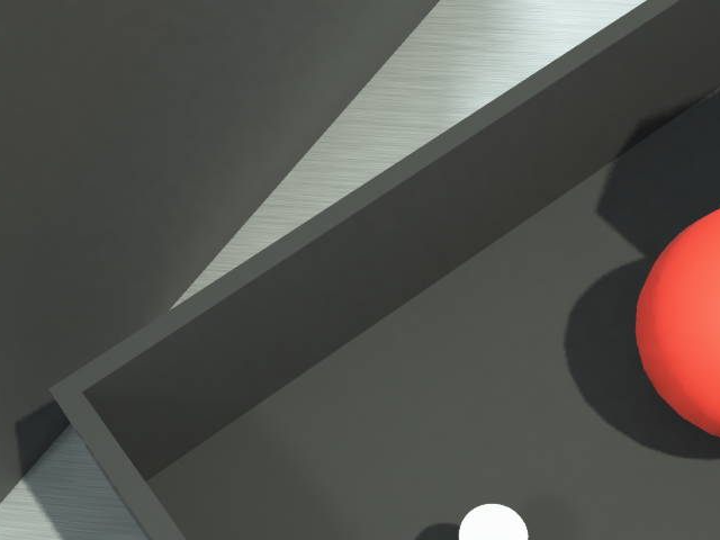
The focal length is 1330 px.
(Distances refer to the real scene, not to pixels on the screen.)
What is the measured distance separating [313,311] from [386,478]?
0.06 m

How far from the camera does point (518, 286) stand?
500 millimetres

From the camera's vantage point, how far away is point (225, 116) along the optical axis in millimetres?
484

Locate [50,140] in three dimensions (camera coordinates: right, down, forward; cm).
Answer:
(-9.4, -3.9, 40.7)

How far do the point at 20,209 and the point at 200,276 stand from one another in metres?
0.12

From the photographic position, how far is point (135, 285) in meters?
0.49

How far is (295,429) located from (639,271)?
0.464 feet

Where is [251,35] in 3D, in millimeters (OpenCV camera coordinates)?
(-38, -83, 474)

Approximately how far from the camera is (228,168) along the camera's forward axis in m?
0.50

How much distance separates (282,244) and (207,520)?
103mm

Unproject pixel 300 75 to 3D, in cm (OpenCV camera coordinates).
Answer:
(-2.3, -7.5, 51.6)

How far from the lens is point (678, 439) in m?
0.46

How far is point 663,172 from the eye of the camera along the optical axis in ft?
1.71

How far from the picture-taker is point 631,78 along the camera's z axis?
49.1cm

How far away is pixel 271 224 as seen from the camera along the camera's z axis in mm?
531

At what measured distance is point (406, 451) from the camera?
1.537ft
